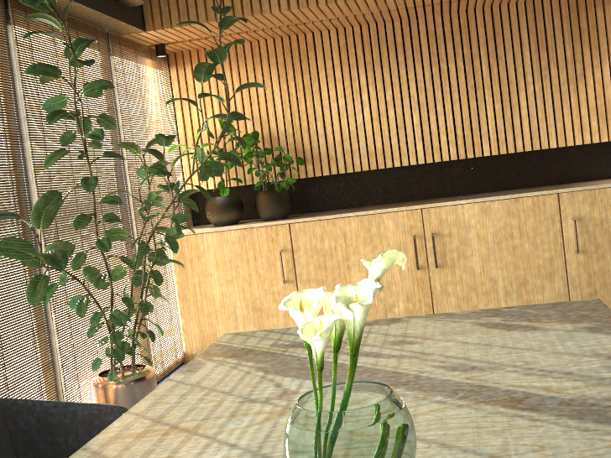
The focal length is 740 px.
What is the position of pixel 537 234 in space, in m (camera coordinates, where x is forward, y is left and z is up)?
(6.55, -2.08, -0.05)

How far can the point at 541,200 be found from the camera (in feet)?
21.4

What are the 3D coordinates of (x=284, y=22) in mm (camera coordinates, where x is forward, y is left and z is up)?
(6702, 186, 1871)

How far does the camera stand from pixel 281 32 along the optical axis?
23.5 feet

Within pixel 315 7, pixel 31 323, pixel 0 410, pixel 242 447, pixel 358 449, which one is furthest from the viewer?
pixel 315 7

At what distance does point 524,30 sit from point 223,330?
4066mm

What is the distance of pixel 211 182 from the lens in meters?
7.70

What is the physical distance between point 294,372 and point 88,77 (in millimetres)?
3900

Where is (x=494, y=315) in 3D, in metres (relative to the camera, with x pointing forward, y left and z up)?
(3.34, -0.86, -0.39)

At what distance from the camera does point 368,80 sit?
23.9 feet

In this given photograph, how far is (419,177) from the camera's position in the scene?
7.50 meters

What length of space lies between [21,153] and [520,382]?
146 inches

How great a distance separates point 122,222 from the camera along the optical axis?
625cm

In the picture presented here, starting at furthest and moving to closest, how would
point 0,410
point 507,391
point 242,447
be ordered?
1. point 0,410
2. point 507,391
3. point 242,447

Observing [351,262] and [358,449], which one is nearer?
[358,449]

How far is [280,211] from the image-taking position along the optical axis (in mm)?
7139

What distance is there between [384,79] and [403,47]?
1.41 ft

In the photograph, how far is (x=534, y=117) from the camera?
704 cm

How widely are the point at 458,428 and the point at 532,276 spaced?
4.85 meters

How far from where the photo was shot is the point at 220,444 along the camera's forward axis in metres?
2.17

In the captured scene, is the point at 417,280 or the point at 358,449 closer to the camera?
the point at 358,449

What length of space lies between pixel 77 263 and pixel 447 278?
329cm
